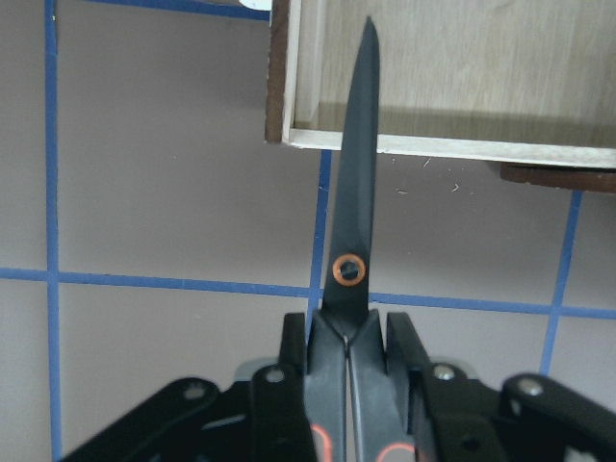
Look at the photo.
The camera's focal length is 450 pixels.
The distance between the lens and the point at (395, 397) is 14 centimetres.
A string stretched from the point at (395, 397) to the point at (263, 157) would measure 29 centimetres.
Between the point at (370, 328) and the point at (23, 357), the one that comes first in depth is the point at (370, 328).
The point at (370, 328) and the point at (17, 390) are 43 centimetres apart.
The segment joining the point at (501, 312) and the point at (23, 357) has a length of 46 centimetres.
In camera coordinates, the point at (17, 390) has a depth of 43 centimetres.
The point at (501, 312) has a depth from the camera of 44 centimetres.
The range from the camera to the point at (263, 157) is 40 centimetres.
